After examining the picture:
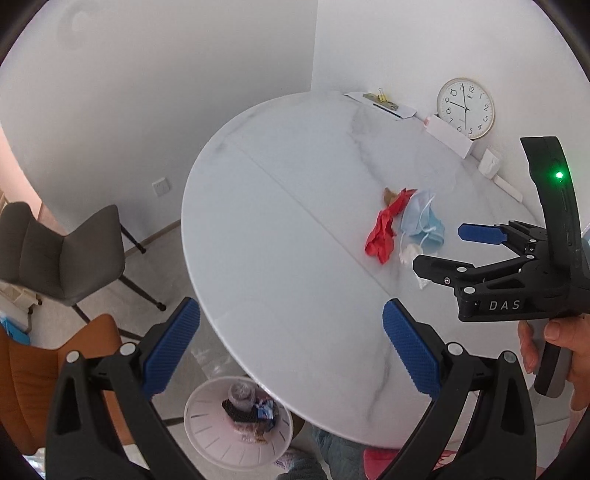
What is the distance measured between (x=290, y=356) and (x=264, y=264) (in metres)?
0.148

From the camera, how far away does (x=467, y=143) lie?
0.575 meters

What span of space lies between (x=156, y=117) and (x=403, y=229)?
105.3cm

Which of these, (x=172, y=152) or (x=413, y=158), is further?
(x=172, y=152)

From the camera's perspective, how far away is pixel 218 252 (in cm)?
36.4

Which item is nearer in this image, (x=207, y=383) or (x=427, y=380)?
(x=427, y=380)

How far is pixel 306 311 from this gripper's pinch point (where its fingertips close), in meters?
0.196

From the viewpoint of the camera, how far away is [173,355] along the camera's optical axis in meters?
0.078

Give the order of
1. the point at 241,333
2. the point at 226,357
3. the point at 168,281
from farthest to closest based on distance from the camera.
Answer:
the point at 168,281 → the point at 226,357 → the point at 241,333

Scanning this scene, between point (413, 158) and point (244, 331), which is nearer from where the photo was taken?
point (244, 331)

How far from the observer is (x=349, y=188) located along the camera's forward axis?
466 millimetres

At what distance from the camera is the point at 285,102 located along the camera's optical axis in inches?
29.18

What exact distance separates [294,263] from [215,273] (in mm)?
127

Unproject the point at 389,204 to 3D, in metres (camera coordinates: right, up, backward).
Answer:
(0.195, 0.070, -0.416)

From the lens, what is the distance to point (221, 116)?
1.007m

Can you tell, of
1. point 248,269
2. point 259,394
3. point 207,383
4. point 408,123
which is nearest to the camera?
point 248,269

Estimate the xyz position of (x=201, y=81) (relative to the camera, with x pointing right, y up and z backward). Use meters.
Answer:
(-0.409, 0.725, -0.795)

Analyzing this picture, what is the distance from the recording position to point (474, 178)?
21.93 inches

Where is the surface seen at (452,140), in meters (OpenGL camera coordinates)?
(0.596, 0.366, -0.624)

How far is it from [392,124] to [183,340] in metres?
0.871

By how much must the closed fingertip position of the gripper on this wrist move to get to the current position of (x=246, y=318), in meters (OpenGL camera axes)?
(-0.063, -0.077, -0.173)

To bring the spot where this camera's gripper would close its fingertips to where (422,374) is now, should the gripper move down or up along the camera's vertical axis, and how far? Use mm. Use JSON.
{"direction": "down", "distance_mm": 18}

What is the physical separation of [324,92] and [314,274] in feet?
2.863

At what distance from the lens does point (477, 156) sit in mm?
639

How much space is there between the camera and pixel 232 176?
1.561 ft

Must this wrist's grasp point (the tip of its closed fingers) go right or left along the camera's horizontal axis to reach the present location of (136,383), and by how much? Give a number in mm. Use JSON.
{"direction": "left", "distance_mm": 48}

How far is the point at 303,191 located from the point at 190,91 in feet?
2.725
